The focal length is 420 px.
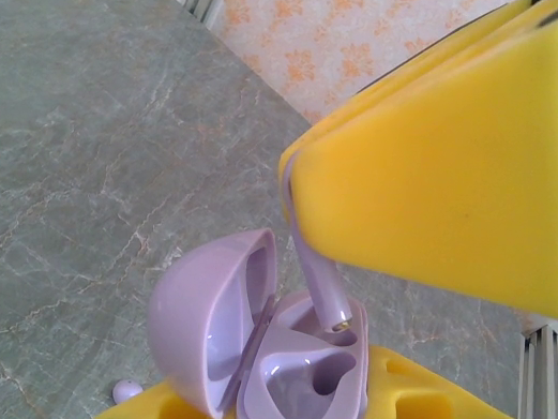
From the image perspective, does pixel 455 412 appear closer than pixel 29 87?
Yes

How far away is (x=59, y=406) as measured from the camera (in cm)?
21.6

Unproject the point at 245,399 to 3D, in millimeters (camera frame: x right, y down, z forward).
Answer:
(-5, 29, 63)

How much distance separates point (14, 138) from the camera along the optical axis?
1.043ft

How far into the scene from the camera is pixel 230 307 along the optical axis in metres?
0.072

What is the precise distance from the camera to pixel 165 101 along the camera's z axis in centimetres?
45.7

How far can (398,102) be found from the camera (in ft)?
0.168

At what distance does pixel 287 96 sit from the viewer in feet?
2.258

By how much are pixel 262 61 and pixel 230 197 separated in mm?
368

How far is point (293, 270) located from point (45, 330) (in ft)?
0.669

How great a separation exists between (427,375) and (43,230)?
10.80 inches

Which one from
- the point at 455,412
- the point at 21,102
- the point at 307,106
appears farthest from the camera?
the point at 307,106

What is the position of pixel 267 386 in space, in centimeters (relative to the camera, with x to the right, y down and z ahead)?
(-0.2, 2.9, 6.7)

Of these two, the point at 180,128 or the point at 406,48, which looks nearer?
the point at 180,128

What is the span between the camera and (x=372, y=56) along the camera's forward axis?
60.0 cm

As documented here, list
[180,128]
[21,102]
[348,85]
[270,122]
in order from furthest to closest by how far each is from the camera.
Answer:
[348,85]
[270,122]
[180,128]
[21,102]

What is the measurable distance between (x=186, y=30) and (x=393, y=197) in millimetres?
626

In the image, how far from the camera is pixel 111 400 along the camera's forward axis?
0.758ft

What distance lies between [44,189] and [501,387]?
18.23 inches

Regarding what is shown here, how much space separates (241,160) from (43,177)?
0.654ft

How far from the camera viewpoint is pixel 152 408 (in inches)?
2.55

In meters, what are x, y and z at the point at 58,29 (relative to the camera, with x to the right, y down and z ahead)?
(-0.225, -0.184, 0.442)

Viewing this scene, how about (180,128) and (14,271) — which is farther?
(180,128)
